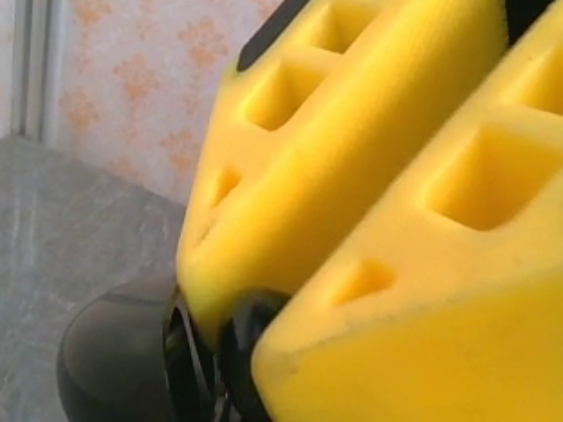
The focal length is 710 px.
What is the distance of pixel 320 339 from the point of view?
62 millimetres

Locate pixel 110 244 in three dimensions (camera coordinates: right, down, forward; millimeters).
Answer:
(-159, 32, 666)

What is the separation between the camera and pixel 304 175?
84mm

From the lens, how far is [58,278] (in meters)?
0.601

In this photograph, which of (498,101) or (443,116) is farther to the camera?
(443,116)

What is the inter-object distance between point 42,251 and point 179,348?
1.938ft

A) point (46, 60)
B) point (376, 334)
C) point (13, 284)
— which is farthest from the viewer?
point (46, 60)

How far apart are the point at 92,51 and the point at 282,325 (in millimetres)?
797

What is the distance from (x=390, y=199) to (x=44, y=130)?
850 mm

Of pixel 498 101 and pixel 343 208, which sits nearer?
pixel 498 101

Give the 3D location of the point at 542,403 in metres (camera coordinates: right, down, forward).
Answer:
(0.023, 0.017, 0.061)

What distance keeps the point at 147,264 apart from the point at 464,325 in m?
0.609

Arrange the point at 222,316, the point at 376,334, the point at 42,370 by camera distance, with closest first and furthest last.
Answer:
the point at 376,334 → the point at 222,316 → the point at 42,370

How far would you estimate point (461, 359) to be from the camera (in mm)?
60

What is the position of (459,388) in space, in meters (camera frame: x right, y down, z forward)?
(0.016, 0.016, 0.062)

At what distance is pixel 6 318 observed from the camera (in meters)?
0.540

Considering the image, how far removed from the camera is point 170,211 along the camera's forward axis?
29.41 inches

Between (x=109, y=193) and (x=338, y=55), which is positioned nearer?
(x=338, y=55)

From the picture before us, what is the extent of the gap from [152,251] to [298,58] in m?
0.592

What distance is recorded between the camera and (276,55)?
98 mm

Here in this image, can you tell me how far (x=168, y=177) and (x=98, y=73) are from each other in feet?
0.459

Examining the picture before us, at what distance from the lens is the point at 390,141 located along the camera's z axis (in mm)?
90

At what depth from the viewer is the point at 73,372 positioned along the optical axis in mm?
75
